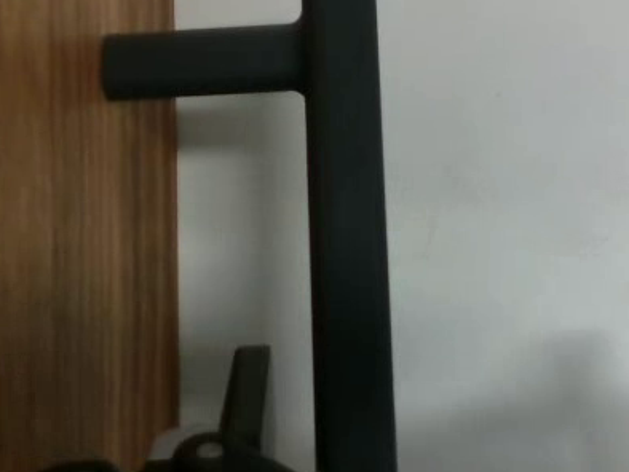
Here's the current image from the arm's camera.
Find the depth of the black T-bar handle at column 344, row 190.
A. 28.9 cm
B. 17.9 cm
B.
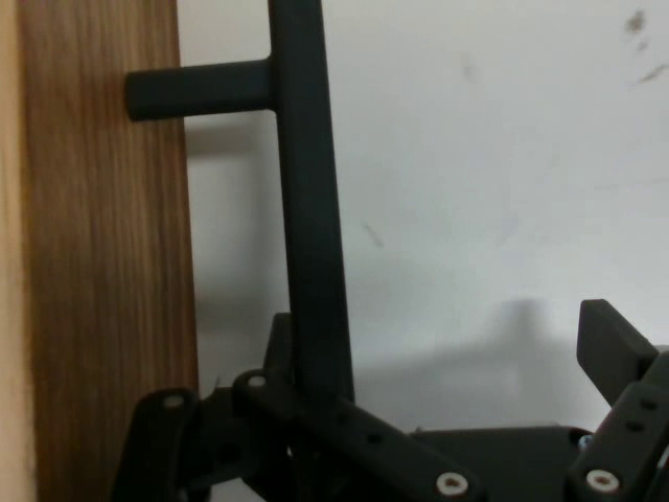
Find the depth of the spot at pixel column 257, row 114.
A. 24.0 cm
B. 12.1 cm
A.
